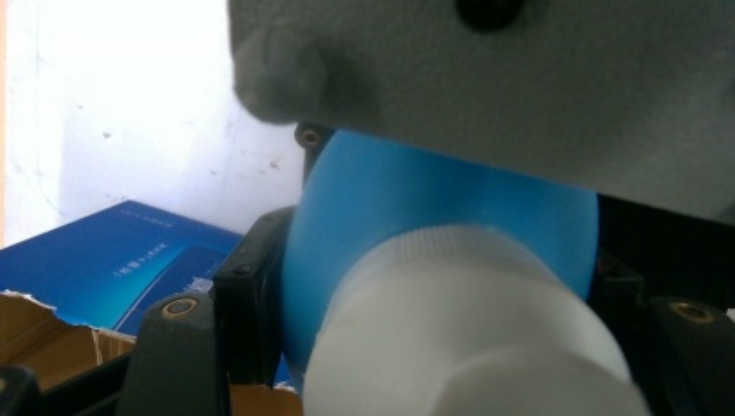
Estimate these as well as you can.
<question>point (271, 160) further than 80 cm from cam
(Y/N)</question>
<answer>N</answer>
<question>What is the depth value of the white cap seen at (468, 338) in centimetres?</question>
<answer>~5.1 cm</answer>
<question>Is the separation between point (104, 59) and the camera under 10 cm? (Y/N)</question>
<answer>N</answer>
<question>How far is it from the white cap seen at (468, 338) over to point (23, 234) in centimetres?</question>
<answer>~49.1 cm</answer>
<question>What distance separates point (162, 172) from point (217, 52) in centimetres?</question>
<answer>~12.2 cm</answer>
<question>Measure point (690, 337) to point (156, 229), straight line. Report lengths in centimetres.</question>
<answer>~35.0 cm</answer>
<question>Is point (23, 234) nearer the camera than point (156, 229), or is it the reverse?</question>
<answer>point (156, 229)</answer>
